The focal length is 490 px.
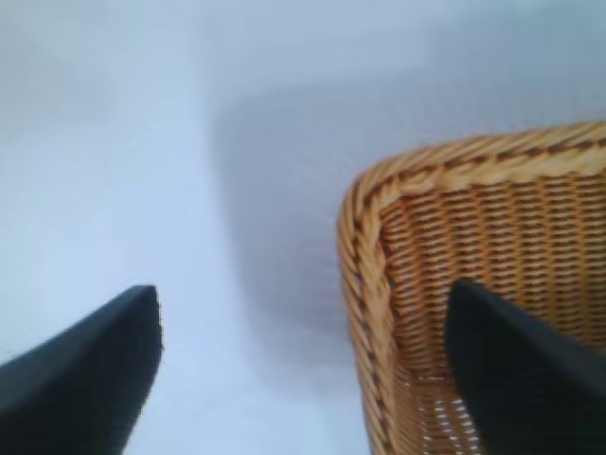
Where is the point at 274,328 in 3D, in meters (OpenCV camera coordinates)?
(-0.022, 0.071, 0.307)

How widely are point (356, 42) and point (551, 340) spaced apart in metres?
0.229

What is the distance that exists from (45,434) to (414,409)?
0.267 m

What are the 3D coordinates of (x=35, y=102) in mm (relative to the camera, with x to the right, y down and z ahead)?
(-149, -61, 269)

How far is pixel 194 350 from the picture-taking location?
0.995 ft

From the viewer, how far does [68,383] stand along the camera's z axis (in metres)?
0.080

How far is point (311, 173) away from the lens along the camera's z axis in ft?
0.962

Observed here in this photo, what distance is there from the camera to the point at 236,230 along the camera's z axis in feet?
0.965

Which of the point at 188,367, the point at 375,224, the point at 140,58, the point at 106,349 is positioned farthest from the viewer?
the point at 188,367

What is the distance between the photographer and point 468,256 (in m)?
0.301

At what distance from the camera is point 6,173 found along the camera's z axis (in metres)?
0.274

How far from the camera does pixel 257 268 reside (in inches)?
11.79

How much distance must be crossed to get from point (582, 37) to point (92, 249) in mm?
313

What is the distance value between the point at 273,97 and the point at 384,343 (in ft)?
0.490

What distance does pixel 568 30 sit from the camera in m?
0.288

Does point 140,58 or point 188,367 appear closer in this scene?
point 140,58

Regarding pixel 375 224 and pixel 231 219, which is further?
pixel 231 219

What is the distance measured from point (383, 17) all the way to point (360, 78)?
3.6 cm

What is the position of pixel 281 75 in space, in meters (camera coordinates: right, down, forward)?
(-0.016, -0.080, 0.281)

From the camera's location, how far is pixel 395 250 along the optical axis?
29.4 cm

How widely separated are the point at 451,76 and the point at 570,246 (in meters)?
0.130

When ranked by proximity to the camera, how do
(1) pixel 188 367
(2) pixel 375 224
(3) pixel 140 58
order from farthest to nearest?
(1) pixel 188 367, (3) pixel 140 58, (2) pixel 375 224

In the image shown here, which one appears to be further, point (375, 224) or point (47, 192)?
point (47, 192)
